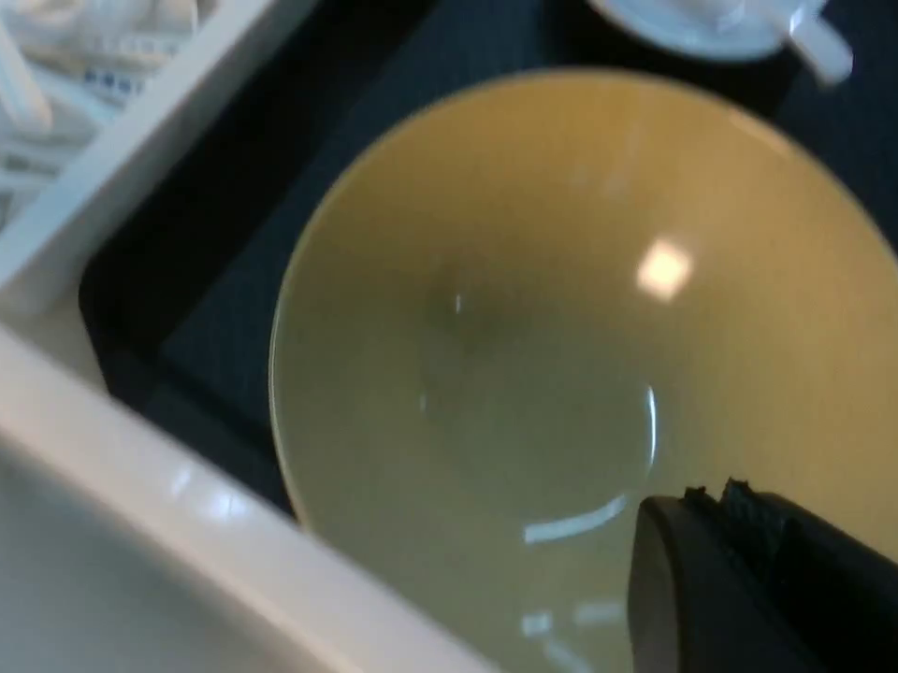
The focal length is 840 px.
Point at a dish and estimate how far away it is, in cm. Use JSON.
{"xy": [598, 314], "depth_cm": 36.3}
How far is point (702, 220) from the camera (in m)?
0.340
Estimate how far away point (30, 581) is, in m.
0.337
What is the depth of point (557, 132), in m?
0.341
